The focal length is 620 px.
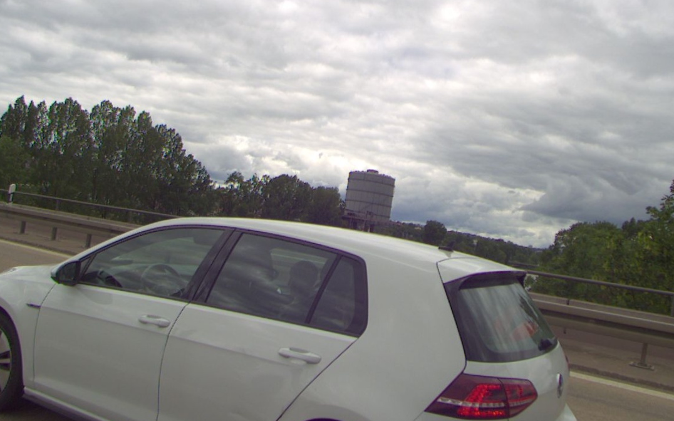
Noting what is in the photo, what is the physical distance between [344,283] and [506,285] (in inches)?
32.4

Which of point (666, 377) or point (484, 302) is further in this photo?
point (666, 377)

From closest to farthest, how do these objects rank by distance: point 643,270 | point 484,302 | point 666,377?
point 484,302, point 666,377, point 643,270

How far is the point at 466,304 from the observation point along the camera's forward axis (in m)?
2.68

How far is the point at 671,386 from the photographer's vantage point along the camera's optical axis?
24.6 ft

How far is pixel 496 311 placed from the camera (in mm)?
2521

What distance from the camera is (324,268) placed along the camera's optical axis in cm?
295

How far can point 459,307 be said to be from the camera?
8.80 ft

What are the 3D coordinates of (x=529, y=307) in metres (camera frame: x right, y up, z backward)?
(0.78, -0.38, -2.50)

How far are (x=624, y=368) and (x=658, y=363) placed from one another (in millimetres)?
1037

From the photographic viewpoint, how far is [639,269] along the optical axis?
425 inches

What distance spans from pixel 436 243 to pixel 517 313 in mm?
956

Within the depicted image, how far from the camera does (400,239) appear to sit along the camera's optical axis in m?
3.08

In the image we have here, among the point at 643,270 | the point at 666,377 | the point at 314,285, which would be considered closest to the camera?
the point at 314,285

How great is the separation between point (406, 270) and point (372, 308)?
104 cm

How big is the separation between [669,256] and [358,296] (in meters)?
9.70

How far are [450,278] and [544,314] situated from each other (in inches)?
16.3

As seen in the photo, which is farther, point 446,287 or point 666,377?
point 666,377

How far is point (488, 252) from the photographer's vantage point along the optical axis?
3174mm

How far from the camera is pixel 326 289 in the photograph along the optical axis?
2938mm

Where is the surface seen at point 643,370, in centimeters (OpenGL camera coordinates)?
(410, -206, -821)

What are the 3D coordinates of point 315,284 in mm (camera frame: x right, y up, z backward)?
(-98, -335, -2913)

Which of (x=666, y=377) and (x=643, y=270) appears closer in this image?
(x=666, y=377)
